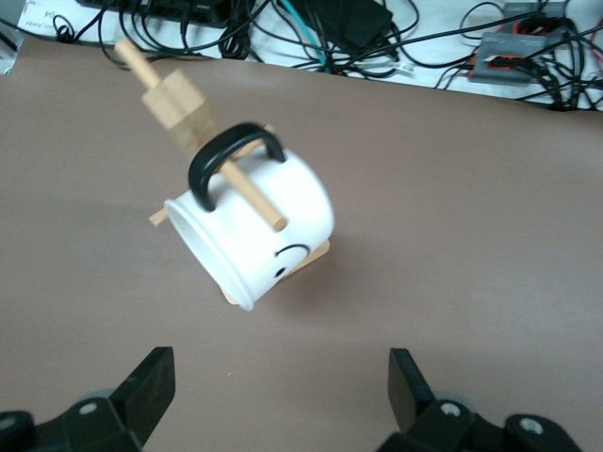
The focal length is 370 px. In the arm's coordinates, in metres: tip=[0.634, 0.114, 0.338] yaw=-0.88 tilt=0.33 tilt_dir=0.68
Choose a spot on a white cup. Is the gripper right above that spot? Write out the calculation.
White cup: at (246, 256)
Where the gripper would land: (298, 335)
Gap right in the picture ≈ -0.023 m
Gap up in the picture ≈ 0.059 m
Picture right, in the arm's axes = (cos(yaw), sin(yaw)) = (cos(-0.88), sin(-0.88)) = (0.637, -0.771)
Picture up, in the arm's axes = (-sin(yaw), cos(yaw)) = (0.771, 0.637)
Move = gap right * picture right + gap up * picture up = -0.023 * (0.637, -0.771) + 0.059 * (0.771, 0.637) = (0.031, 0.055) m
New position = tip + move = (0.634, 0.114) + (0.031, 0.055) = (0.665, 0.169) m
Length of the move = sqrt(0.031^2 + 0.055^2) = 0.063 m
Lined up (within 0.02 m)? 0.063 >= 0.02, so no
